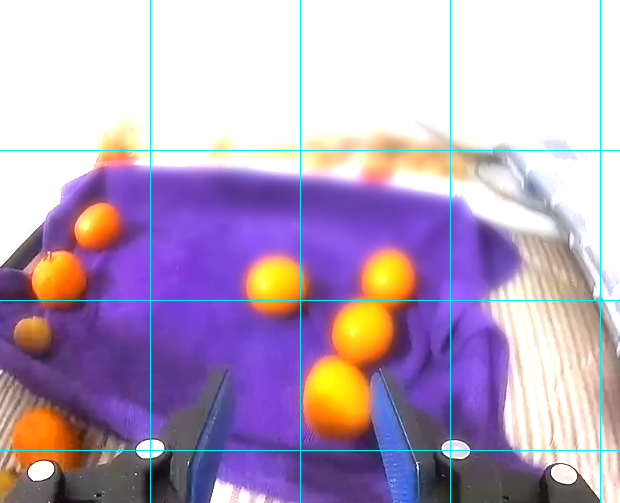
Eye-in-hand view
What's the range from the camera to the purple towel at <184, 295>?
roughly 23.2 centimetres

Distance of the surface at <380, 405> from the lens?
roughly 10.4 centimetres

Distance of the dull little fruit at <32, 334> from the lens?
roughly 18.3 centimetres

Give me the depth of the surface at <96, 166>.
roughly 33.9 centimetres

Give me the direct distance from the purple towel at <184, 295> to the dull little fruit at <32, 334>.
roughly 10.7 centimetres

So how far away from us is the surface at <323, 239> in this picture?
roughly 26.8 centimetres

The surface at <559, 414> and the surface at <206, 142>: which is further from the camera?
the surface at <206, 142>

